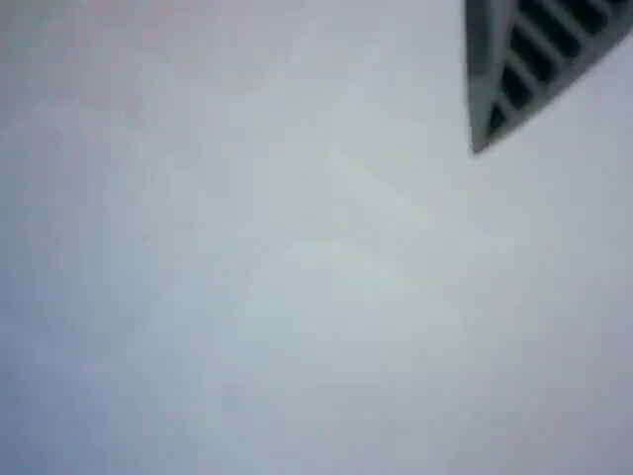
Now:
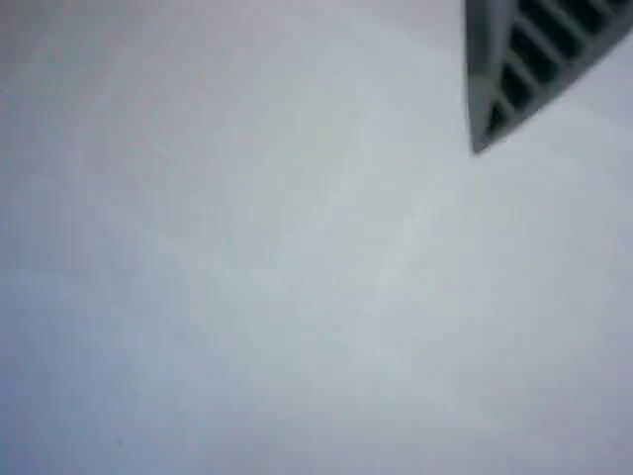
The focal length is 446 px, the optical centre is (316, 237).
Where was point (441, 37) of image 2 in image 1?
[429, 163]
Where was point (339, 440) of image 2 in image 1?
out of view
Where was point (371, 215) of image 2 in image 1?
[382, 304]
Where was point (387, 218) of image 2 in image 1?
[396, 306]
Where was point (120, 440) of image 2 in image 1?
out of view
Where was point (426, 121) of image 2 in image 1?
[423, 226]
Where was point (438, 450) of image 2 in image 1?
out of view
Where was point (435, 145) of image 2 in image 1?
[432, 246]
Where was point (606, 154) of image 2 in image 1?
[577, 249]
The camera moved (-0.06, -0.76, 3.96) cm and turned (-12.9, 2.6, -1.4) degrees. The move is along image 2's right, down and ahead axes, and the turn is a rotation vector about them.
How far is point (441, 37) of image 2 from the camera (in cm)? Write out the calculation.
Same point in image 1: (429, 163)
Lens distortion: small
With the camera's turn undone = (429, 163) rotated by (12.9, -2.6, 1.4) degrees = (417, 58)
Parallax in x = 417 − 441 = -24 px
Pixels from centre = 417 − 316 = 101 px
Depth = (focal length × move right − pixels from centre × move ahead) / parallax = (446 × (-0.06) − 101 × 3.96) / (-24) = (-26.76 − 399.96) / (-24) = -426.72 / (-24) = 17.8 cm
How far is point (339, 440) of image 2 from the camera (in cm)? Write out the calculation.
Same point in image 1: out of view, so can't triangulate
Depth by eye ≈ 21.8 cm
